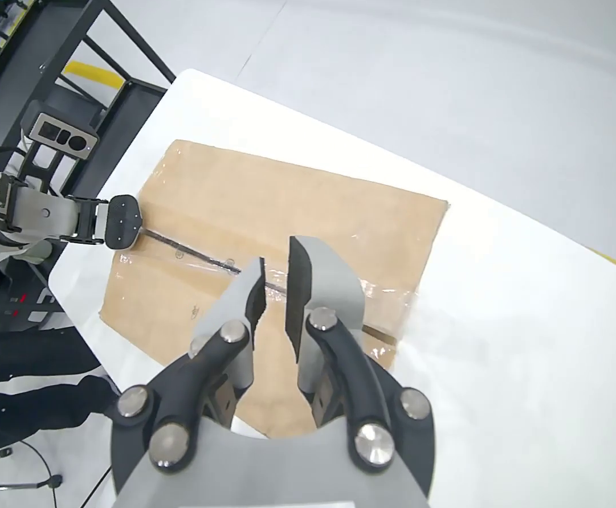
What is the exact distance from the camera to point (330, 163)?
0.441 m

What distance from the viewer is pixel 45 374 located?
777 mm

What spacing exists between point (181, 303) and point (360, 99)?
1118 millimetres

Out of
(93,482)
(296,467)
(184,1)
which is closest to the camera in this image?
(296,467)

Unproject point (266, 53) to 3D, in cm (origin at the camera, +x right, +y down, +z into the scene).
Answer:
(-19.8, -95.5, 123.8)

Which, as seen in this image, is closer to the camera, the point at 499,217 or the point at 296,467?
the point at 296,467

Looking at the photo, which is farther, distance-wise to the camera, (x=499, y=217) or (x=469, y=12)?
(x=469, y=12)

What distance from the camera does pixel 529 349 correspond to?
0.335 m

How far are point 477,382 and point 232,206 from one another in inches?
13.79

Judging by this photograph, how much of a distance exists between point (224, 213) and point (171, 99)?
0.472m

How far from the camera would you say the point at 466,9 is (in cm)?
108.5

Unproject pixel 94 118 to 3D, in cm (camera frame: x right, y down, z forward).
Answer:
(-110.5, -69.6, 126.3)

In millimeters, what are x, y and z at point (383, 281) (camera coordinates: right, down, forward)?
(57, 23, 220)

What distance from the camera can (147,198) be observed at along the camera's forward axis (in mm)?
298

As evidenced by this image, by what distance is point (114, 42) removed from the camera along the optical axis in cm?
148.4

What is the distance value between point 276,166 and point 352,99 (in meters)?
1.011

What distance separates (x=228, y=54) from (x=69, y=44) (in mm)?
983

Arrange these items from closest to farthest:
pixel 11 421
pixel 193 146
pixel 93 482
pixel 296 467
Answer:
pixel 296 467, pixel 193 146, pixel 11 421, pixel 93 482

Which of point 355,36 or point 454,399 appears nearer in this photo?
point 454,399

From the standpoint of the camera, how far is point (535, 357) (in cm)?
33.2

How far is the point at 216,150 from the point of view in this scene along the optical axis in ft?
0.970

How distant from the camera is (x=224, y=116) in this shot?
0.510 meters
